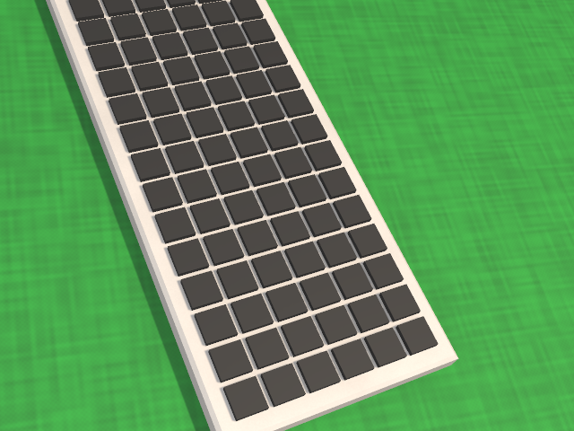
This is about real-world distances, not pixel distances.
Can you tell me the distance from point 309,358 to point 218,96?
160 millimetres

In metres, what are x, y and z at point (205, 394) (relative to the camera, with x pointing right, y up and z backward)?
(-0.037, -0.082, -0.355)

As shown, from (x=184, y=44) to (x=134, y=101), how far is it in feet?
0.17

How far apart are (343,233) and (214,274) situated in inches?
2.88

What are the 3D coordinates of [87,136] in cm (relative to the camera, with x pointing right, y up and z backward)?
(-11.0, 4.3, -42.7)

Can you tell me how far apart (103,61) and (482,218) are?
237mm

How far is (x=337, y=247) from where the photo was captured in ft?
1.34

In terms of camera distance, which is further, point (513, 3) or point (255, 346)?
point (513, 3)

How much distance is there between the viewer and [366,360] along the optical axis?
37.8 cm

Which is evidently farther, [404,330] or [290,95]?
[290,95]

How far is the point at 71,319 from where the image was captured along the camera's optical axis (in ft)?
1.22

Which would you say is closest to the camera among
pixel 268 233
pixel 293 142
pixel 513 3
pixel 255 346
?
pixel 255 346

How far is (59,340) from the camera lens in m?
0.37

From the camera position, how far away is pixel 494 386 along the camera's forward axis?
40.6cm

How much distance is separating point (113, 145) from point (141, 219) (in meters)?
0.05

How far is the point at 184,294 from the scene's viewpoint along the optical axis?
0.38 metres

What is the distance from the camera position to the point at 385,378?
37.9 cm

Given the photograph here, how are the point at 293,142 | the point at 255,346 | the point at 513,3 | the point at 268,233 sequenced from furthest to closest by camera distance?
the point at 513,3
the point at 293,142
the point at 268,233
the point at 255,346

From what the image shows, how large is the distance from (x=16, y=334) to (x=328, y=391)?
14.9 cm

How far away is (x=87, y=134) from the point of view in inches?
16.85

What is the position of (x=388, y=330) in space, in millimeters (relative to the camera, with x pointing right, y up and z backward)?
(51, -58, -389)

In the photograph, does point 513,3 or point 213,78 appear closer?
point 213,78

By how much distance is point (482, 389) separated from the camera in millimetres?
404
